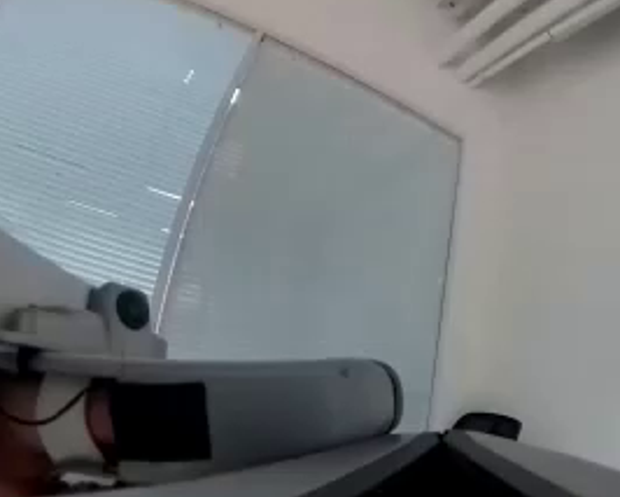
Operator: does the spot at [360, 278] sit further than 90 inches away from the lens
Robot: No.
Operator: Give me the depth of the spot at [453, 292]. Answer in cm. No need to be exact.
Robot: ~143 centimetres.
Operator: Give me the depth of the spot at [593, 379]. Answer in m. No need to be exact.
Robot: ~0.89 metres.
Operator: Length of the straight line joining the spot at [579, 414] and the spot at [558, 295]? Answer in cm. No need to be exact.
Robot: ~48 centimetres.
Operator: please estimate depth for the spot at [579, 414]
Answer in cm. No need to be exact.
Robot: ~90 centimetres.
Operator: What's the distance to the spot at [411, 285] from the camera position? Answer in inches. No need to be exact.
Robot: ~55 inches.
